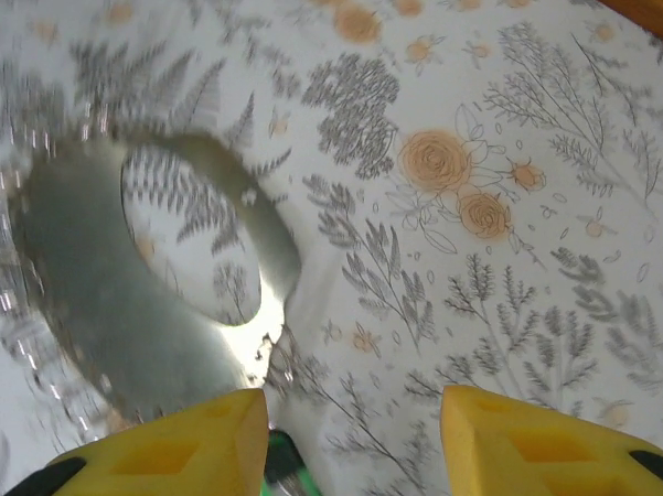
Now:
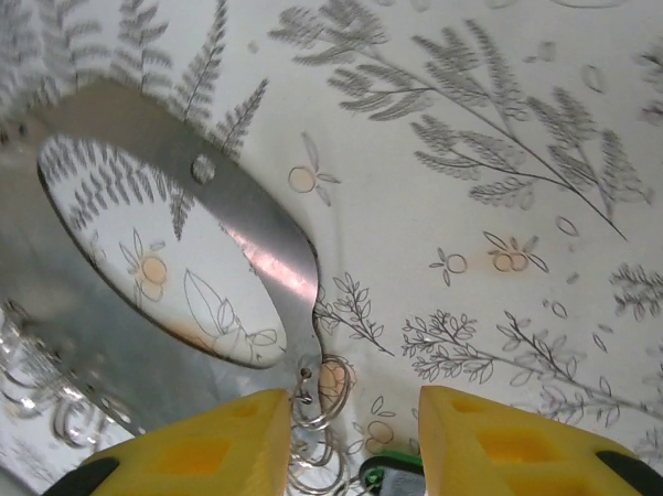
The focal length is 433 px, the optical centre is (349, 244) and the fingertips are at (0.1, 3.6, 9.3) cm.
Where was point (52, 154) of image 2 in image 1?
[143, 154]
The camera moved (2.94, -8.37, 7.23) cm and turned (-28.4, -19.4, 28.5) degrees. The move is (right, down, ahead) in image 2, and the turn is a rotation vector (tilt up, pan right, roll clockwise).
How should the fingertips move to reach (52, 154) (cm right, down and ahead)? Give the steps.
In image 1: (143, 154)
Lens distortion: small
Corrected for the turn = (143, 154) rotated by (28.4, 19.4, -28.5) degrees = (206, 12)
Shift in x = 206 − 52 = 154 px
Pixels from centre = 206 − 349 = -143 px
Depth = (focal length × move right − pixels from centre × move ahead) / shift = (433 × 2.94 − (-143) × 7.23) / 154 = (1273.02 − (-1033.89)) / 154 = 2306.91 / 154 = 15.0 cm
Right of the camera ≈ -10.5 cm
Down from the camera ≈ -3.1 cm
Offset = (right, down, depth) − fingertips = (-10.5, -3.1, 15.0) − (0.1, 3.6, 9.3) = (-10.6, -6.7, 5.7) cm
Between the fingers? no
